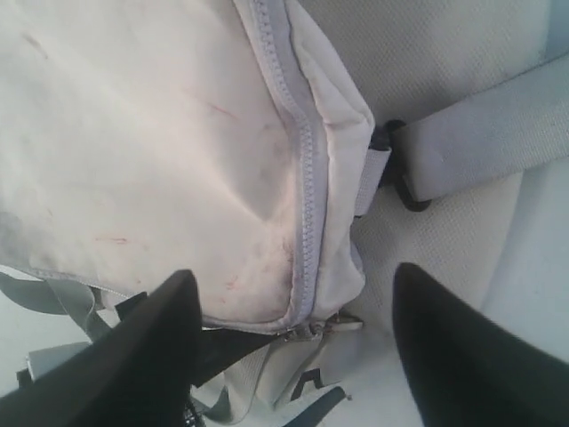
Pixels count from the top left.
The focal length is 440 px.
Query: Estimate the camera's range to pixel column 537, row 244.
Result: 21.9cm
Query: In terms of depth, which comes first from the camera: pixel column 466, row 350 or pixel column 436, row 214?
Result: Pixel column 466, row 350
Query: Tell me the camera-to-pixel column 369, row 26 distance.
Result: 21.6cm
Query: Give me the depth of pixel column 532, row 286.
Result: 22.2cm
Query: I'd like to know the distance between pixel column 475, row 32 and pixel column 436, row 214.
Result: 9.0cm
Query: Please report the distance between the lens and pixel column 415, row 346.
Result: 10.2cm
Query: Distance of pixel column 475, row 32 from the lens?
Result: 20.5cm
